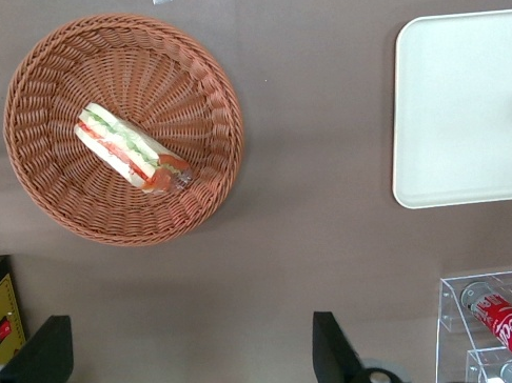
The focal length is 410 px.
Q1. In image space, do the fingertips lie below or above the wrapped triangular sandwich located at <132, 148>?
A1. below

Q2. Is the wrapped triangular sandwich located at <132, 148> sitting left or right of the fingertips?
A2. left

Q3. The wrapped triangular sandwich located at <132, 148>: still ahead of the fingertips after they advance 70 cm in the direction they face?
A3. no

